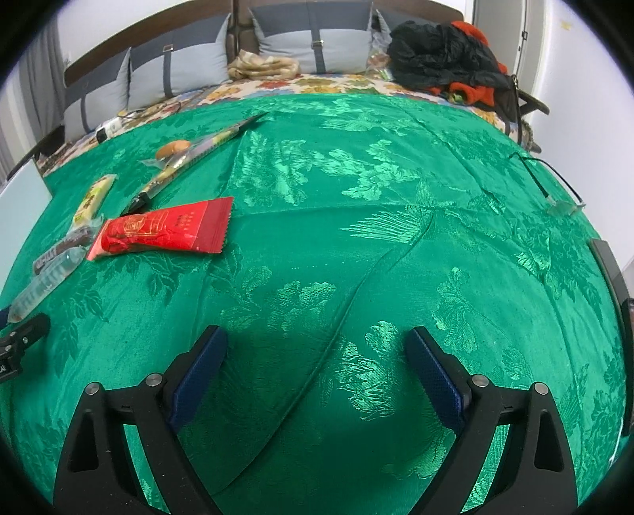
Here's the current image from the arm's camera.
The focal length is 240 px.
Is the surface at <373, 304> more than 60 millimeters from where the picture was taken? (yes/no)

yes

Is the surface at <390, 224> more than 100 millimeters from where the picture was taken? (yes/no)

yes

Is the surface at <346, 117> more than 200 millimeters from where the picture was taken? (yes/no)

yes

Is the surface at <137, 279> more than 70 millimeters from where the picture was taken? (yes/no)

yes

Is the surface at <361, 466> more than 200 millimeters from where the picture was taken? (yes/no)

no

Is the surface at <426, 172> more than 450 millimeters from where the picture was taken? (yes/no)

no

